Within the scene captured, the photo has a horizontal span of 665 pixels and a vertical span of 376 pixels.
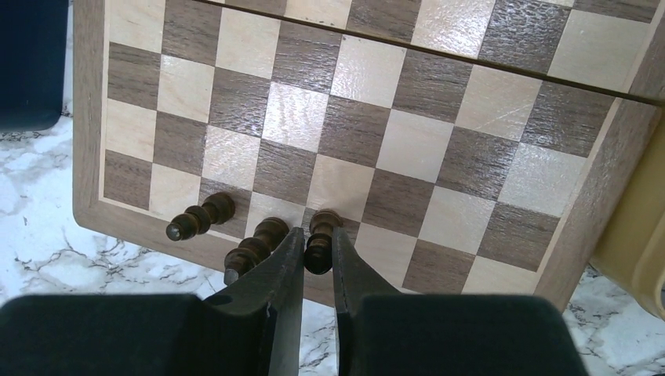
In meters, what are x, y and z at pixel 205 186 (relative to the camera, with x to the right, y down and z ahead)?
(-0.073, -0.003, 0.190)

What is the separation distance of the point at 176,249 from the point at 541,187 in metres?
0.20

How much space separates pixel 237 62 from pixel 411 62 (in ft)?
0.28

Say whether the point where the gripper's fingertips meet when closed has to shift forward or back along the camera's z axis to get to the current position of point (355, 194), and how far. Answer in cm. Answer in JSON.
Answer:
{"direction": "forward", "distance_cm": 2.7}

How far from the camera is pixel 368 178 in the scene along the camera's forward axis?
6.82 inches

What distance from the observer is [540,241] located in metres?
0.17

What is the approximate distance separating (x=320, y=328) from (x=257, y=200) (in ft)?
0.34

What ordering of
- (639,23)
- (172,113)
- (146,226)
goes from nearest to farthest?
(639,23) → (172,113) → (146,226)

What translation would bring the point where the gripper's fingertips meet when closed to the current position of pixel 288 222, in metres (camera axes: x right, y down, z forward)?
(-0.019, -0.002, 0.038)

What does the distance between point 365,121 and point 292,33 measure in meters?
0.06

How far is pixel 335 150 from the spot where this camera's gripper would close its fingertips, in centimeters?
4.6

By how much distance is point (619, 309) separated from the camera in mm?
192

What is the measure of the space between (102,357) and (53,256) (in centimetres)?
29.7

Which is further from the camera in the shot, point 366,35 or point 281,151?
point 281,151

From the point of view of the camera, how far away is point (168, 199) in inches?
7.72

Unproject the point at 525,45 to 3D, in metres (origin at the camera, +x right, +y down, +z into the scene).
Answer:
(0.083, -0.064, 0.147)

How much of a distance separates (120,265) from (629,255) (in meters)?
0.30

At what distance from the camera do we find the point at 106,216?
0.678 ft

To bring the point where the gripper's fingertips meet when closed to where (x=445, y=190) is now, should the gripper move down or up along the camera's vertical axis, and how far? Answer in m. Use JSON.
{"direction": "up", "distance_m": 0.019}

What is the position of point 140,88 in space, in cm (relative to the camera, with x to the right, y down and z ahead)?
(-10.6, -5.6, 18.2)

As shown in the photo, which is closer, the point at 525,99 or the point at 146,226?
the point at 525,99

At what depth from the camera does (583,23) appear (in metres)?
0.14

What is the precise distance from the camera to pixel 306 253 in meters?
0.14

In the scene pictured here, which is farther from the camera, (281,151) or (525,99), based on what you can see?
(281,151)

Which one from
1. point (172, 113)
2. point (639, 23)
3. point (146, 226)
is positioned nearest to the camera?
point (639, 23)

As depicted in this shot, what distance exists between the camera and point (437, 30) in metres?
0.15

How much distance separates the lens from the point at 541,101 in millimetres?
151
